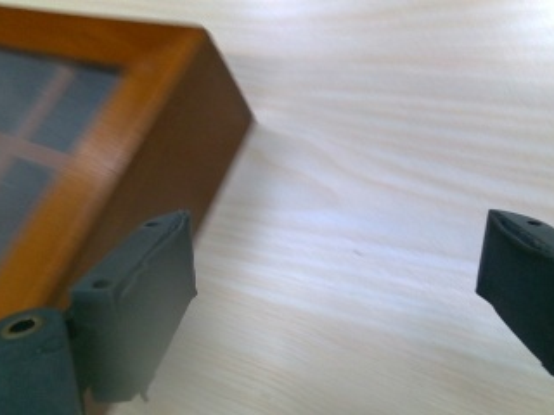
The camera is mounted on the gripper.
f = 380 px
Question: From where this photo was taken, how far away is the spot at (132, 277)? Tell me briefly.
Answer: Approximately 7.3 cm.

Question: Work out how much farther the spot at (471, 89) lies from the camera than the spot at (414, 338) does. Tell me briefly.
Answer: I'd say 3.4 cm.

Question: Along the viewing direction, how far away is the spot at (464, 170)? Tell me briefly.
Answer: That's 16.0 cm.

